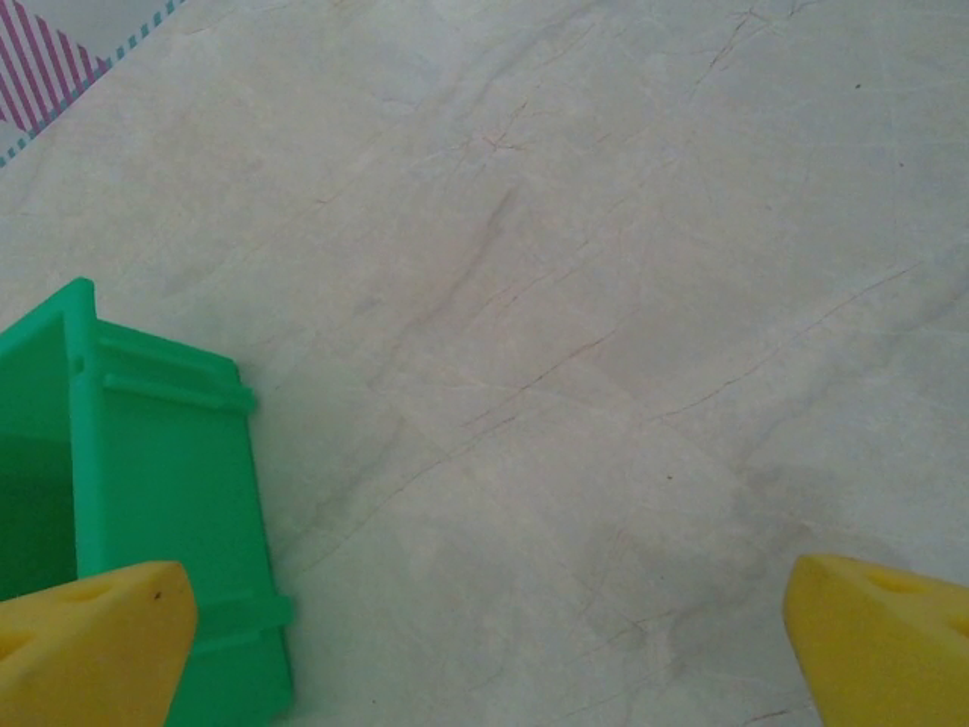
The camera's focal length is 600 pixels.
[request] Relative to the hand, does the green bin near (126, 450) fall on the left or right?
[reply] The side of the gripper that the green bin is on is the left.
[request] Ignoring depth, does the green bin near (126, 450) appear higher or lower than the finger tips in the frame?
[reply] In the frame, the green bin near (126, 450) appears higher than the finger tips.
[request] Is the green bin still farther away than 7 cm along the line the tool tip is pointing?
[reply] Yes
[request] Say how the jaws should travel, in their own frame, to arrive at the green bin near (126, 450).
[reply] Using the gripper's own axes, the move from the fingertips to the green bin near (126, 450) is 11.7 cm to the left, 3.8 cm down and 9.3 cm forward.
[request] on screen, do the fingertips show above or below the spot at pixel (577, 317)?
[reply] The fingertips appear below the spot at pixel (577, 317) in the photo.
